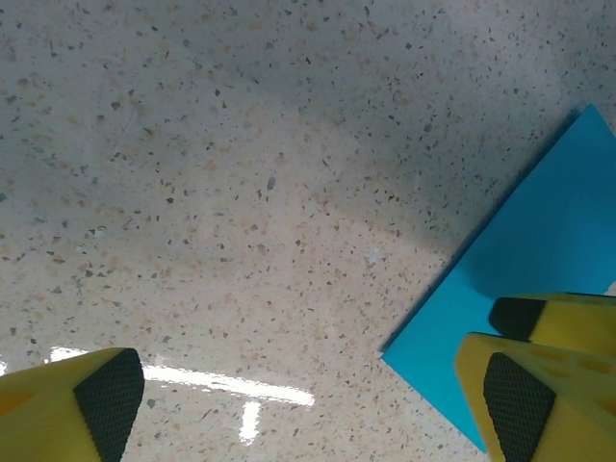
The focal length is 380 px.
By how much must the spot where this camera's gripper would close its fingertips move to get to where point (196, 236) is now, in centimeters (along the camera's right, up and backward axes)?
(-4.6, 3.2, -5.8)

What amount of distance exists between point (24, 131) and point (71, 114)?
15 mm

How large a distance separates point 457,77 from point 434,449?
216 millimetres

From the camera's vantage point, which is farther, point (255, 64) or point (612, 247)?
point (612, 247)

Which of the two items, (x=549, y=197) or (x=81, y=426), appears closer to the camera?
(x=81, y=426)

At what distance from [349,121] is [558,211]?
0.516 ft

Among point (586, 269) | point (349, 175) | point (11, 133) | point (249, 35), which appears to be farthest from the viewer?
point (586, 269)

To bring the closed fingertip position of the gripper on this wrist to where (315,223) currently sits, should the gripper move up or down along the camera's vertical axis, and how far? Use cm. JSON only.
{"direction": "up", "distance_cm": 3.7}

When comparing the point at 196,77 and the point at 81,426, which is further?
the point at 196,77

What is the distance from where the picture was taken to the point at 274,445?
0.602ft

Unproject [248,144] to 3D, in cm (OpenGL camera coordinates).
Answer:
(-2.4, 3.5, -15.3)

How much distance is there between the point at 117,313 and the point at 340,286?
0.097m

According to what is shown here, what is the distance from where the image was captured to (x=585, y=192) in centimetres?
24.0

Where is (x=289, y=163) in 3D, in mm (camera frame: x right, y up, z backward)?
(-8, 29, -161)

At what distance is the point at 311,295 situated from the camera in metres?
0.177

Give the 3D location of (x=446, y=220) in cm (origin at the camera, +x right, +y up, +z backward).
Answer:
(7.4, 0.5, -20.1)

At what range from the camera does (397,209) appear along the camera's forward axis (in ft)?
0.614

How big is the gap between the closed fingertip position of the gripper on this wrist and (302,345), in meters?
0.089

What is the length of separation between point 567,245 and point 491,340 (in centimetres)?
16.3

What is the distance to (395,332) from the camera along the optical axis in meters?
0.201

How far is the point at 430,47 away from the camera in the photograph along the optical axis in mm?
178

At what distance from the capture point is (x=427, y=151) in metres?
0.188

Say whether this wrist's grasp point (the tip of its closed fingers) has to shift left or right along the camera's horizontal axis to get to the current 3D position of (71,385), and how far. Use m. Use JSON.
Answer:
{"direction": "left", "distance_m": 0.046}

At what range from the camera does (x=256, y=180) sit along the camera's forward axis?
15.7 cm

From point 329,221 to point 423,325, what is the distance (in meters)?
0.085

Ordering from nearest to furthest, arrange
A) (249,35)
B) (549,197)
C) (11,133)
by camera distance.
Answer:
(11,133), (249,35), (549,197)

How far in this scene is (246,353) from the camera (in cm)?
16.9
